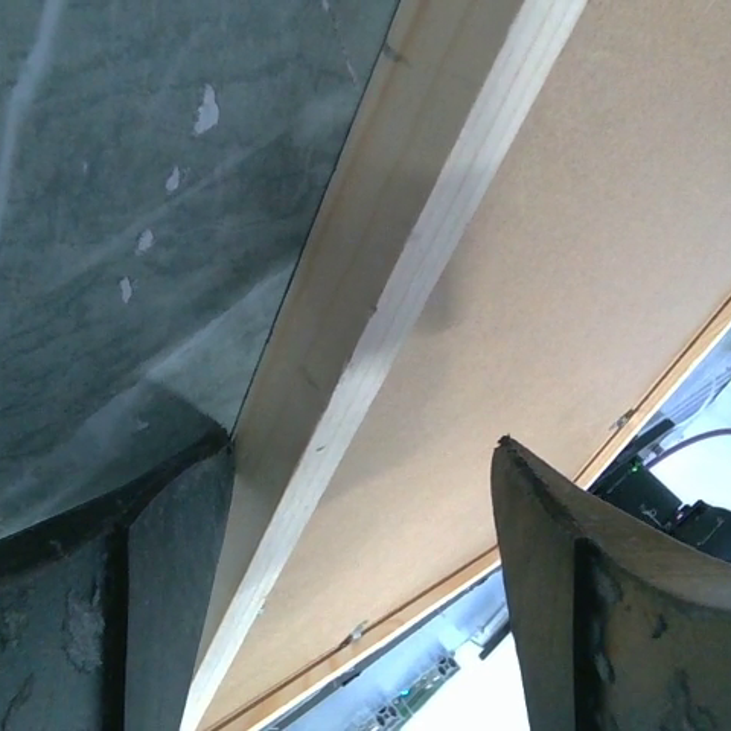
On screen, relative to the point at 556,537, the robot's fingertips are higher.
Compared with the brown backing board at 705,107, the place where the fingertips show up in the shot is lower.
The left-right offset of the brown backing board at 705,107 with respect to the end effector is 9 cm right.
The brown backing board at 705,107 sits 18 cm from the camera.
